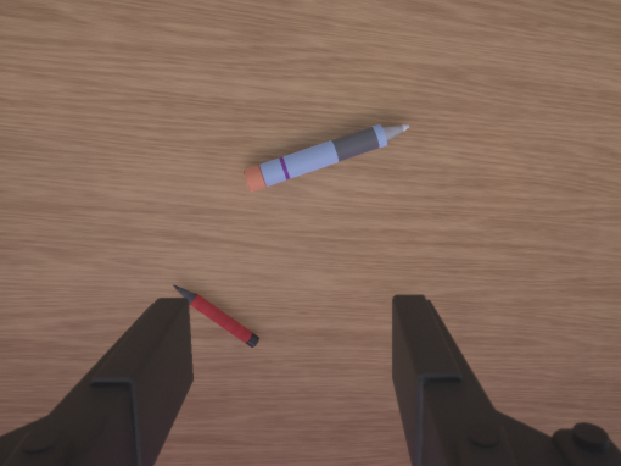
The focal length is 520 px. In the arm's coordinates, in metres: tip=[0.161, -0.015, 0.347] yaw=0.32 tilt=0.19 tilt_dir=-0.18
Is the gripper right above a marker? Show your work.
Marker: pixel (320, 155)
Spot straight below the gripper: (254, 139)
Gap right in the picture ≈ 0.048 m
Gap up in the picture ≈ -0.011 m
Picture right, in the arm's axes = (cos(yaw), sin(yaw)) = (cos(0.32), sin(0.32)) = (0.949, 0.315)
Picture up, in the arm's axes = (-sin(yaw), cos(yaw)) = (-0.315, 0.949)
Move = gap right * picture right + gap up * picture up = 0.048 * (0.949, 0.315) + (-0.011) * (-0.315, 0.949) = (0.049, 0.005) m
Target = tip + move = (0.161, -0.015) + (0.049, 0.005) = (0.210, -0.010) m
Distance to move = sqrt(0.049^2 + 0.005^2) = 0.049 m
Lined up (within 0.02 m)? 0.049 >= 0.02, so no
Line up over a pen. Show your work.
Pen: pixel (219, 317)
Spot straight below the gripper: (254, 139)
Gap right in the picture ≈ -0.035 m
Gap up in the picture ≈ -0.141 m
Picture right, in the arm's axes = (cos(yaw), sin(yaw)) = (cos(0.32), sin(0.32)) = (0.949, 0.315)
Picture up, in the arm's axes = (-sin(yaw), cos(yaw)) = (-0.315, 0.949)
Move = gap right * picture right + gap up * picture up = -0.035 * (0.949, 0.315) + (-0.141) * (-0.315, 0.949) = (0.011, -0.145) m
Target = tip + move = (0.161, -0.015) + (0.011, -0.145) = (0.172, -0.160) m
Distance to move = sqrt(0.011^2 + (-0.145)^2) = 0.145 m
Already lined up (within 0.02 m)? 0.145 >= 0.02, so no
